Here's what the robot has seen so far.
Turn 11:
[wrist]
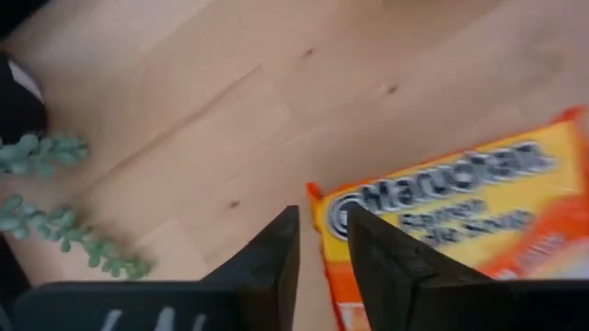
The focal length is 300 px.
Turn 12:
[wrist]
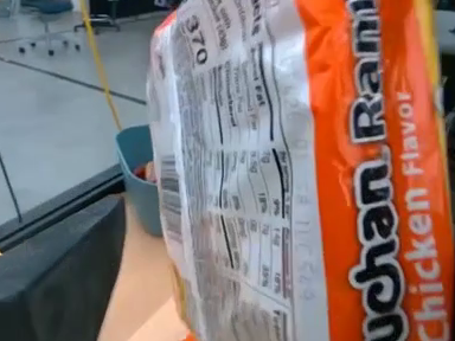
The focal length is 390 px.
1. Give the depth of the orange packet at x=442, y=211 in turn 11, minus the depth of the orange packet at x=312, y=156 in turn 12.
6.5 cm
